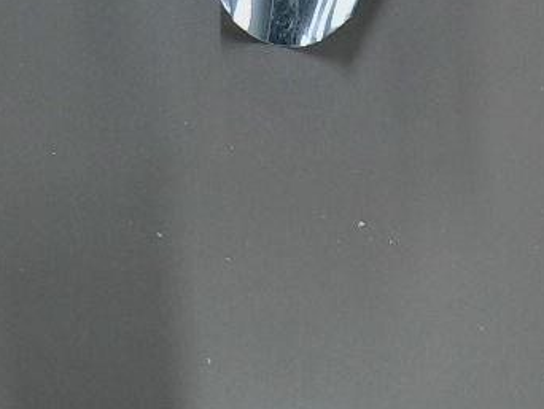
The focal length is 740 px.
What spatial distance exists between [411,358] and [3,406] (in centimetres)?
20.8

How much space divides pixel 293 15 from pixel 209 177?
3.50 inches

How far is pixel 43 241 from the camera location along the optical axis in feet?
1.226

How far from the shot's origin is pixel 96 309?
0.370m

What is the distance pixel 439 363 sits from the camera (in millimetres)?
363

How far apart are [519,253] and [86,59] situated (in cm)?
23.9

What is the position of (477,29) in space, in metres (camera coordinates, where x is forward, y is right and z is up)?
(0.376, 0.103, 0.087)

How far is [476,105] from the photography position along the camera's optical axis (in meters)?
0.373

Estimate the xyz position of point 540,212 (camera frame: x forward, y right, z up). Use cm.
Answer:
(36.8, 13.4, -0.4)

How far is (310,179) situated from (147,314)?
107mm

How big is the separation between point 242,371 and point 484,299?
0.127 meters

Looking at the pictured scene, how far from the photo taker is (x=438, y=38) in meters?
0.377

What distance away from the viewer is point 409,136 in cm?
37.3

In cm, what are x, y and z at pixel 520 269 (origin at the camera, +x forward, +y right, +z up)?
(36.6, 12.5, -3.3)

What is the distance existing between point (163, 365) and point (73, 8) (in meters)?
0.186

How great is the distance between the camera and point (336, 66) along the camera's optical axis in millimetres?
377

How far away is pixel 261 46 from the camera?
379 mm

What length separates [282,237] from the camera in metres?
0.371
